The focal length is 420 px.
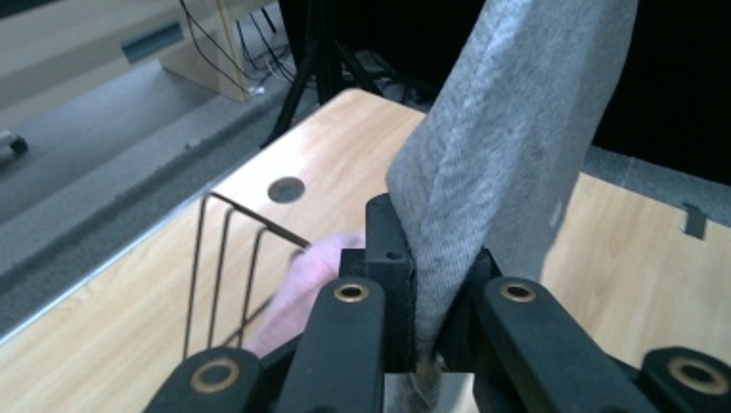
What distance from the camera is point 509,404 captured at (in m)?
0.07

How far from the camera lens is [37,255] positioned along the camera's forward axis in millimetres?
1231

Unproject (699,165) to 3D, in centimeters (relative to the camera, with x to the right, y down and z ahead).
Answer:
(93.9, -11.6, 115.1)

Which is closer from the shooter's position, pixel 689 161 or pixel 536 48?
pixel 536 48

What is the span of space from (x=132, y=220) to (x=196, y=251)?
98.4 centimetres

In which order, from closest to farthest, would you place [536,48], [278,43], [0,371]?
[536,48] < [0,371] < [278,43]

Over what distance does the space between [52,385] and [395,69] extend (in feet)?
4.99

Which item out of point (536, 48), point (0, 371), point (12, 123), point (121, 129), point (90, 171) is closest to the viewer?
point (536, 48)

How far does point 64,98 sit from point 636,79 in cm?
162.1

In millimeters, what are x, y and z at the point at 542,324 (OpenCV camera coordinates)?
(27, 18, 64)

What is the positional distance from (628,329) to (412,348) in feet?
1.35

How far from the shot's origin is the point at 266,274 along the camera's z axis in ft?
1.52

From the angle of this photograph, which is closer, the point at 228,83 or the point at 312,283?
the point at 312,283

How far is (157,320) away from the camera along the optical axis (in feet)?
1.41

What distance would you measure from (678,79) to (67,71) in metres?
1.66

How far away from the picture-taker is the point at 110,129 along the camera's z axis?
1.64 m

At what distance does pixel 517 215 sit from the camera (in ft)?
0.49

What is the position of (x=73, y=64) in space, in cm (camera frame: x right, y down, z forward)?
(-84.3, -41.2, 119.1)

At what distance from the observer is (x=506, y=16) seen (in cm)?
7.7

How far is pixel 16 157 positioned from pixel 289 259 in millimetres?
1629

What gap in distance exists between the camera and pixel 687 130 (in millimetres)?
1111

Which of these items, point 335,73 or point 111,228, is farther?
point 335,73

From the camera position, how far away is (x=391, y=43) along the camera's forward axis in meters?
1.58
